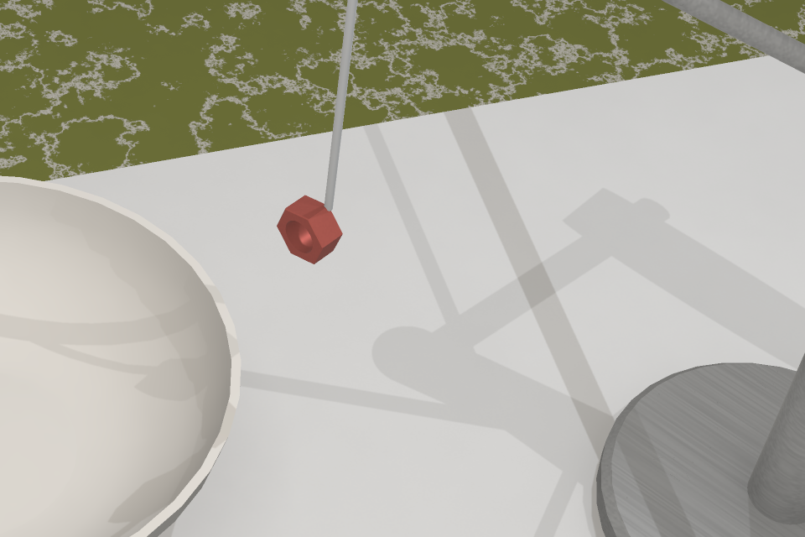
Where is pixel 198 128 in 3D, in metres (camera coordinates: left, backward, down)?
(0.203, -1.623, -0.138)

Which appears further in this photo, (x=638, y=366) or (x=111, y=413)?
(x=638, y=366)

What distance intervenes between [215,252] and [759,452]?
212 mm

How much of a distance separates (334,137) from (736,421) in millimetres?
201

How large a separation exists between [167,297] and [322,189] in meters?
0.112

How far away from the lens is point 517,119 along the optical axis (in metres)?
0.691

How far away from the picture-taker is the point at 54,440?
1.771 ft

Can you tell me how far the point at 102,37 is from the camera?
67.16 inches

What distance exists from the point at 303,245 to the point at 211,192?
0.560 ft

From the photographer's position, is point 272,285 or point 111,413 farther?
point 272,285

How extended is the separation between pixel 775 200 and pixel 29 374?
310 millimetres

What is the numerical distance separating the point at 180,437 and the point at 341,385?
0.233ft

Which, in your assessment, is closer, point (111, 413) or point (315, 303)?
point (111, 413)

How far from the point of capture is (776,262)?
64.8 cm

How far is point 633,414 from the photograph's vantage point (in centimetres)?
56.4

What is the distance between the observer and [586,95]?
2.322 feet

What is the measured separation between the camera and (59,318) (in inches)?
22.36

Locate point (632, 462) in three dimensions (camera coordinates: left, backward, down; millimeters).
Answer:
(-77, -549, 65)

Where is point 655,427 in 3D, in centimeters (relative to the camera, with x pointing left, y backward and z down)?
(-8.7, -56.1, 5.5)

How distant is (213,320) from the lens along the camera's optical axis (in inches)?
21.04

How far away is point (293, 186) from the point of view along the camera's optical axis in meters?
0.646
